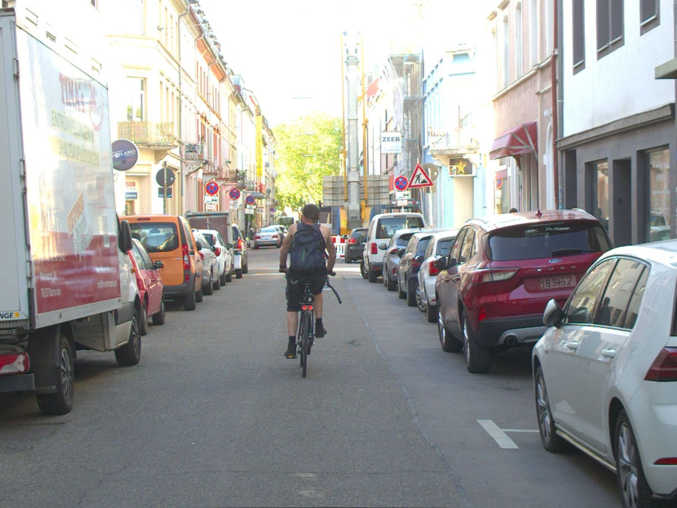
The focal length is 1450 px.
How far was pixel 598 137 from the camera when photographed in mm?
28526

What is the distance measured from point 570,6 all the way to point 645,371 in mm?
25381

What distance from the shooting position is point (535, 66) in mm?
38964

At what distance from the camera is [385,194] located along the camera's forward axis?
69.7 metres

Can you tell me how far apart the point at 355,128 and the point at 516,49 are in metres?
27.3

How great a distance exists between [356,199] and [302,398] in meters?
56.9

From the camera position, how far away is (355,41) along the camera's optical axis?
67.7 meters

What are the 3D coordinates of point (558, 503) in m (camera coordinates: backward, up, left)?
(-8.19, -1.40, -1.24)

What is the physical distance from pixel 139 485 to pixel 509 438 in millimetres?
3262

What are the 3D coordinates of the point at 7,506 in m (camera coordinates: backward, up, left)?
(-8.14, -1.41, 1.86)

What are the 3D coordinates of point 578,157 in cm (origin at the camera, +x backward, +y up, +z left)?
(-3153, 208, -522)

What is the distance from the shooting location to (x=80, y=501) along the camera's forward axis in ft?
26.8

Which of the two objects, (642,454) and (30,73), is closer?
(642,454)

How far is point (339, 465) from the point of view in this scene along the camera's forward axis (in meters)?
9.33

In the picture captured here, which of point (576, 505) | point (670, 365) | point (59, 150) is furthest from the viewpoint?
point (59, 150)

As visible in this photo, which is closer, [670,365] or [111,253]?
[670,365]

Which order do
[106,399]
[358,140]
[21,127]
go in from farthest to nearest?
[358,140], [106,399], [21,127]

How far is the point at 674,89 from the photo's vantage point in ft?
75.0

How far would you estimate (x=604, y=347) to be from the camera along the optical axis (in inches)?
326

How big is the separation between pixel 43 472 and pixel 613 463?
3625 millimetres

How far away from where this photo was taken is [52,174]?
1142 centimetres

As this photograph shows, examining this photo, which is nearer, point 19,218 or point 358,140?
point 19,218

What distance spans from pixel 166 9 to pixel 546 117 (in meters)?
27.3
